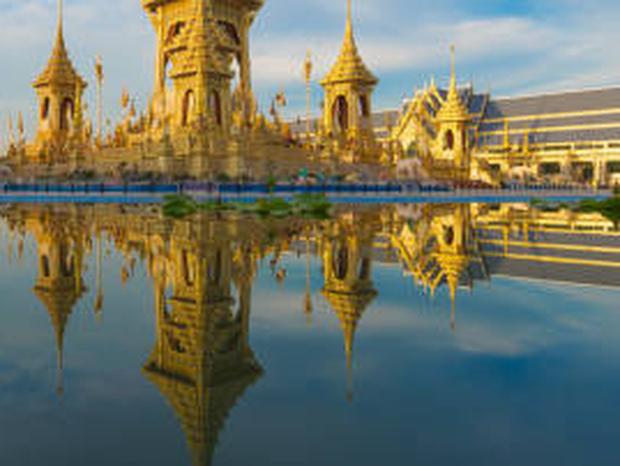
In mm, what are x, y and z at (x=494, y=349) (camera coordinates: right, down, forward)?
(951, 597, 3516)

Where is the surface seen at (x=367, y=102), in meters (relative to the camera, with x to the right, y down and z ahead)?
(4.35, -10.64, 47.03)

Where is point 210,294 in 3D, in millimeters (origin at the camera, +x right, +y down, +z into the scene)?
(-804, 463, 4577)

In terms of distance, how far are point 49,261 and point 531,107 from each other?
7356 cm

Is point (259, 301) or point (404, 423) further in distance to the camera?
point (259, 301)

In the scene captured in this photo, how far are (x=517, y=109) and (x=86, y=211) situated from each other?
66966mm

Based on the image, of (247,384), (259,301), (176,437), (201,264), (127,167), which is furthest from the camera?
(127,167)

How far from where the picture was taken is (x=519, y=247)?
8.46 meters

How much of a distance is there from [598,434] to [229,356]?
1579mm

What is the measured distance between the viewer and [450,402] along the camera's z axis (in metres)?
2.66

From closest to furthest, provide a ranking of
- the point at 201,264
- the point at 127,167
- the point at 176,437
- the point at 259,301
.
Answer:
1. the point at 176,437
2. the point at 259,301
3. the point at 201,264
4. the point at 127,167

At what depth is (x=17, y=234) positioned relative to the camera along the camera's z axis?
27.5 feet

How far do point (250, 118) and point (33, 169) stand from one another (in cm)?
1534

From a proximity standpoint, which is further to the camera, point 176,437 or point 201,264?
point 201,264

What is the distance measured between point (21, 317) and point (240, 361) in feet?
5.32

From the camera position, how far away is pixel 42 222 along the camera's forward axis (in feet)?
34.9

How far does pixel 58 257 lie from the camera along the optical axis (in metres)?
6.20

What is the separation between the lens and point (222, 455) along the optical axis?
6.74 ft

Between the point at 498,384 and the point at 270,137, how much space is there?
33.0 metres

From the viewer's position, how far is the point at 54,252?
653 centimetres

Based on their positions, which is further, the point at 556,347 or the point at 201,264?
the point at 201,264

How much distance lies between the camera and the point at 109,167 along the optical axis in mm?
33195

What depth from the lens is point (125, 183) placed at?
84.6ft
